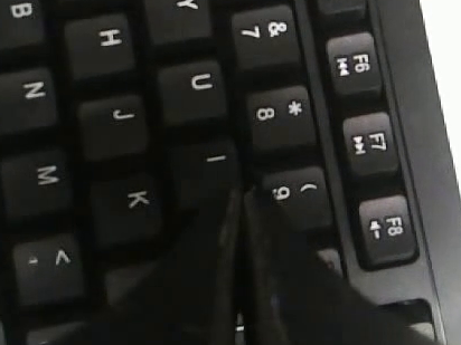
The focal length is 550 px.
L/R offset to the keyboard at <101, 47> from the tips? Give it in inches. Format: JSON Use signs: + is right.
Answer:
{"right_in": -1.3}
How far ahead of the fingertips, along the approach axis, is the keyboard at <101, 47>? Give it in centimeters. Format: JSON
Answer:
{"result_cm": 2.4}
